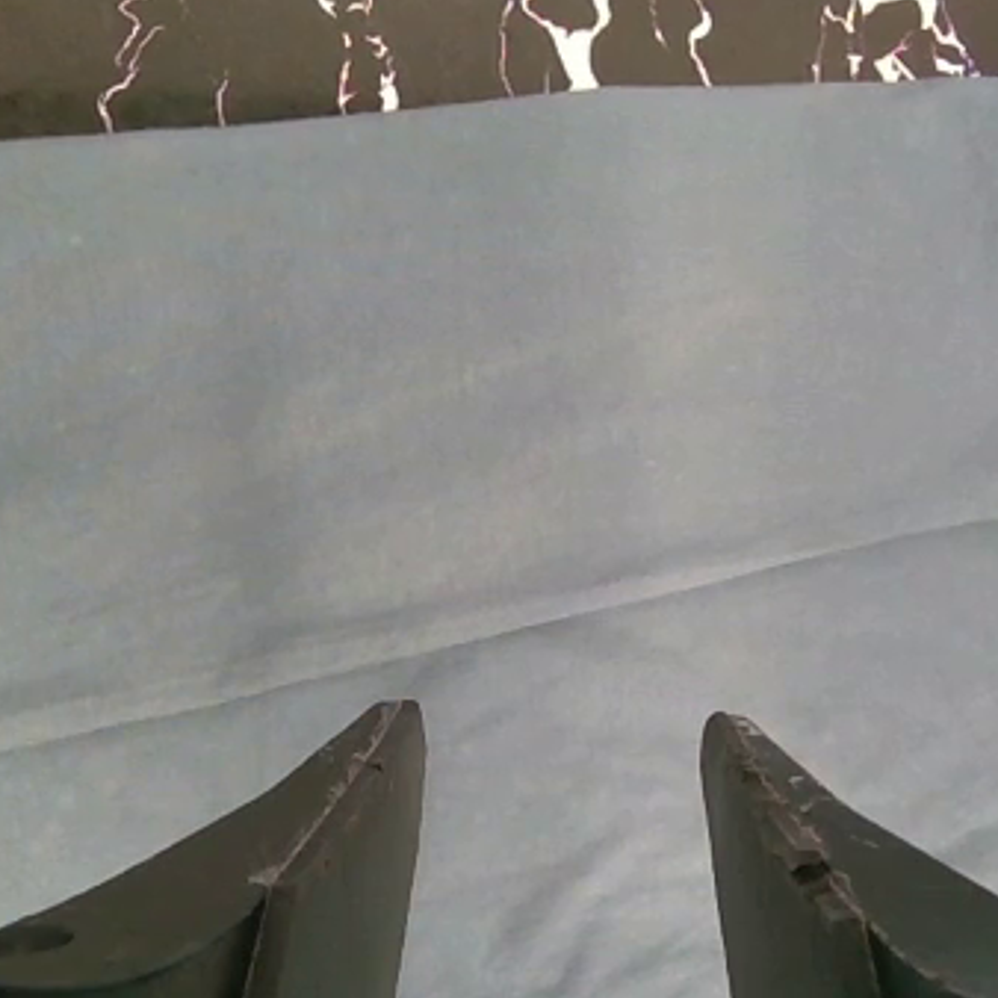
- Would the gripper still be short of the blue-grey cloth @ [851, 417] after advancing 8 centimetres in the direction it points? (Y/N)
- Y.
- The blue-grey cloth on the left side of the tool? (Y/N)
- N.
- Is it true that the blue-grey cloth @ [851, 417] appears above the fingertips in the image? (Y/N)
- Y.
